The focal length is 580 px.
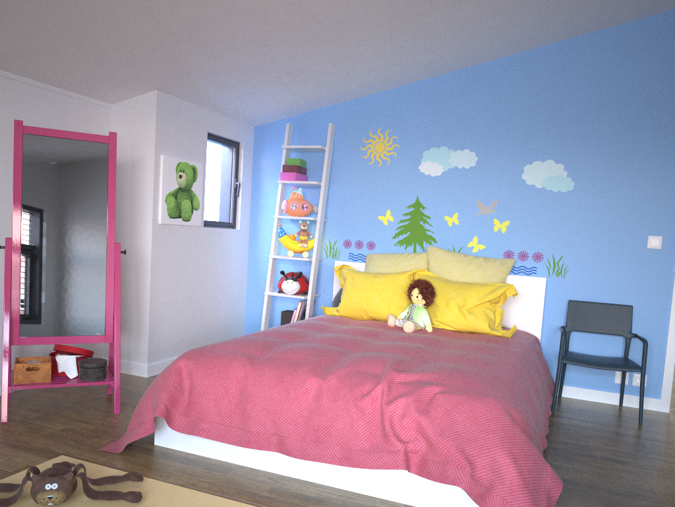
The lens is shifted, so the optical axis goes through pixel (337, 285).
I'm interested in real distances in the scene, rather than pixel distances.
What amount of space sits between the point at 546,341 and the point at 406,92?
2052 mm

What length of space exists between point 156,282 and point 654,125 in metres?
3.36

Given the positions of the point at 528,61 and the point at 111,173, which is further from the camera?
the point at 528,61

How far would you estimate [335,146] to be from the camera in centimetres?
454

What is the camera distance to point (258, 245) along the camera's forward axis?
15.9 feet

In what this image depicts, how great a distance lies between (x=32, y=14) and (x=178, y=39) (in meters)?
0.70

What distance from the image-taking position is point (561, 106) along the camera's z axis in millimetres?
3915

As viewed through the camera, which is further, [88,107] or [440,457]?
[88,107]

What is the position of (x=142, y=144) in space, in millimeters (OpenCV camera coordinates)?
(-1250, -902, 3746)

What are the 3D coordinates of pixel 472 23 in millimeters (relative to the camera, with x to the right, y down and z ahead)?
(788, -1524, 3396)

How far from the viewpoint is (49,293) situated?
304cm

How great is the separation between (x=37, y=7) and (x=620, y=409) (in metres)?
3.92

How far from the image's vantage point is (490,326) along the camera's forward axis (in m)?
3.52

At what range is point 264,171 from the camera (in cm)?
479

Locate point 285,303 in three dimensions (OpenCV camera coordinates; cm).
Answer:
(-42, 14, 478)

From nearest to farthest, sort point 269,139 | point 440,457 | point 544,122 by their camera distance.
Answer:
point 440,457
point 544,122
point 269,139

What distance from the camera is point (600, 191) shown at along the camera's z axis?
3855 mm

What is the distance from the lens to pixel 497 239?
412 cm

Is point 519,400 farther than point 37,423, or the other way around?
point 37,423

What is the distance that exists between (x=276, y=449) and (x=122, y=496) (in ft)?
1.97

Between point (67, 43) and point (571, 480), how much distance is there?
10.4 ft

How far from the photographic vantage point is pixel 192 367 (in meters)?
2.60

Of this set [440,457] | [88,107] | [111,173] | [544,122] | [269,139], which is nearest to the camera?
[440,457]
